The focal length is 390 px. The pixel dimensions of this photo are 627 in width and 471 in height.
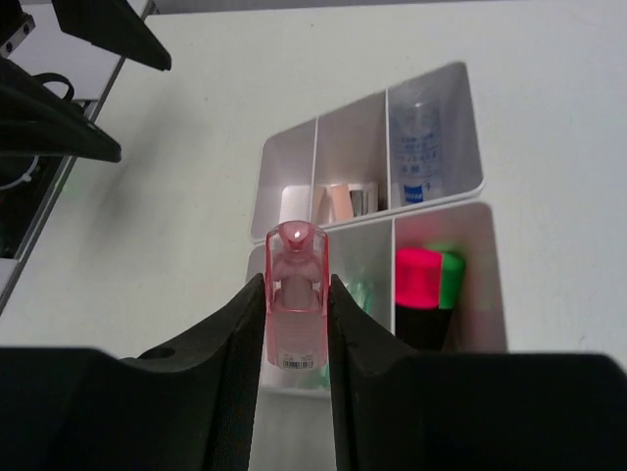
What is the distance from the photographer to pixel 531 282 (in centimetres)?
30.1

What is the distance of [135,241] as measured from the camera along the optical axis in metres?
0.37

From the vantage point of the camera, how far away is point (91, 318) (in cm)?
34.3

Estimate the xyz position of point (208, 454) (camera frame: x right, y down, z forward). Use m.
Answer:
(-0.020, 0.040, 0.071)

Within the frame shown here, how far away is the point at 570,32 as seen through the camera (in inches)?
15.91

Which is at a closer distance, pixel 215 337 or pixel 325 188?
pixel 215 337

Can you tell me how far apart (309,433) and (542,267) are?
22.3cm

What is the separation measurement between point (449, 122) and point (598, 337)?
0.631 ft

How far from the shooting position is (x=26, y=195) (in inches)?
16.02

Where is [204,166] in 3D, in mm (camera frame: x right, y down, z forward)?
(-114, -78, 399)

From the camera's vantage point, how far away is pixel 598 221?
1.029 ft

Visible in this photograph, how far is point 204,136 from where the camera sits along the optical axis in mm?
417

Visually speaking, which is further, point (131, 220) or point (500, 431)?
point (131, 220)

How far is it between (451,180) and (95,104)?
0.43m

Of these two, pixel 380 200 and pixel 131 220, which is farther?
pixel 131 220

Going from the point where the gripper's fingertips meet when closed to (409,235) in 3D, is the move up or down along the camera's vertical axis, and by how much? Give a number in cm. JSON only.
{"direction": "up", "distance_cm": 2.0}

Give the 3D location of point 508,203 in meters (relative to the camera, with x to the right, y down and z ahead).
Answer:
(0.170, -0.033, 0.332)

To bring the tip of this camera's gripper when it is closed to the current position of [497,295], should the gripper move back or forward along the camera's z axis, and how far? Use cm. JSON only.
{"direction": "forward", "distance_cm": 2.4}

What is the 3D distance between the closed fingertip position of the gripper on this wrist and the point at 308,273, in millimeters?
15

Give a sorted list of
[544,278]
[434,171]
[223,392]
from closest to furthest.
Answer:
[223,392]
[434,171]
[544,278]

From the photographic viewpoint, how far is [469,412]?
31mm

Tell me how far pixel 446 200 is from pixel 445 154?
6.3 centimetres

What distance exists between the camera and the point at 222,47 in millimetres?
477

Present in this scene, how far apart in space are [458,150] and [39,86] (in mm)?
237

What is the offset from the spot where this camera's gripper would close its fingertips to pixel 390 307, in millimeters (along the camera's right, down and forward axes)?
(45, 17, 47)

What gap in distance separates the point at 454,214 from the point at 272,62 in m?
0.34

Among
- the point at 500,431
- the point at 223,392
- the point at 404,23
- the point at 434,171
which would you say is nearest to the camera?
the point at 500,431
